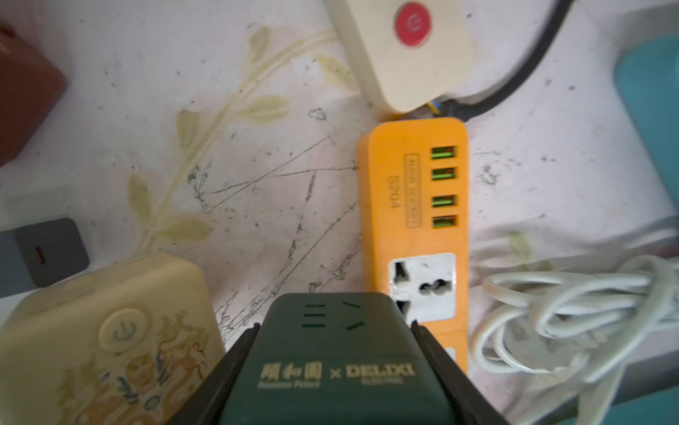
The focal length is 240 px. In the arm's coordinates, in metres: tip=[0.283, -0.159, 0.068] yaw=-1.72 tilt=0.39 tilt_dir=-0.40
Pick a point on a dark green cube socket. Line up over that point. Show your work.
Dark green cube socket: at (330, 371)
Spot straight below the gripper: (326, 284)
Offset right in the picture ≈ -0.005 m
Offset up in the picture ≈ 0.014 m (measured parallel to the ground, though from here the point appears below the landing spot)
Picture right, in the arm's axes = (cos(yaw), sin(yaw)) = (cos(-1.72), sin(-1.72)) = (-0.149, -0.989)
Picture up, in the arm's axes = (-sin(yaw), cos(yaw)) = (0.989, -0.149)
Move = offset right * picture right + offset up * picture up = -0.005 * (-0.149, -0.989) + 0.014 * (0.989, -0.149) = (0.015, 0.003) m
Goal = tip + move = (0.283, -0.159) + (0.015, 0.003) = (0.298, -0.156) m
Distance to move = sqrt(0.015^2 + 0.003^2) = 0.015 m
Already lined up (within 0.02 m)? 0.015 < 0.02, so yes
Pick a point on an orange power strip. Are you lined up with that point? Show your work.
Orange power strip: at (411, 206)
Spot straight below the gripper: (326, 284)
Offset right in the picture ≈ 0.039 m
Offset up in the picture ≈ 0.048 m
Picture right, in the arm's axes = (cos(yaw), sin(yaw)) = (cos(-1.72), sin(-1.72)) = (-0.149, -0.989)
Picture up, in the arm's axes = (-sin(yaw), cos(yaw)) = (0.989, -0.149)
Move = offset right * picture right + offset up * picture up = 0.039 * (-0.149, -0.989) + 0.048 * (0.989, -0.149) = (0.042, -0.046) m
Goal = tip + move = (0.283, -0.159) + (0.042, -0.046) = (0.325, -0.205) m
Distance to move = sqrt(0.042^2 + (-0.046)^2) = 0.062 m
Lined up (within 0.02 m)? 0.062 >= 0.02, so no
